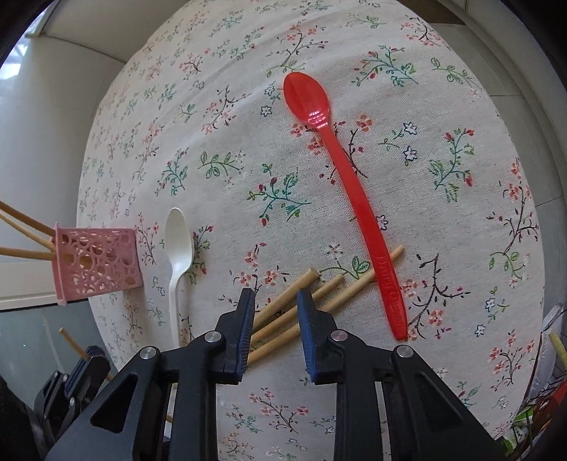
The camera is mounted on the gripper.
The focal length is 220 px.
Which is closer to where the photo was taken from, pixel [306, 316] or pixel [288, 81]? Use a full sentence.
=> Checking pixel [306, 316] against pixel [288, 81], the one with less depth is pixel [306, 316].
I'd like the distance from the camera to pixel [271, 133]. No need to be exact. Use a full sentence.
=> From the lens, pixel [271, 133] is about 6 inches away.
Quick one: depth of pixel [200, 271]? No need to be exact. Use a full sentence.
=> Along the camera's viewing axis, pixel [200, 271] is 7 inches out.
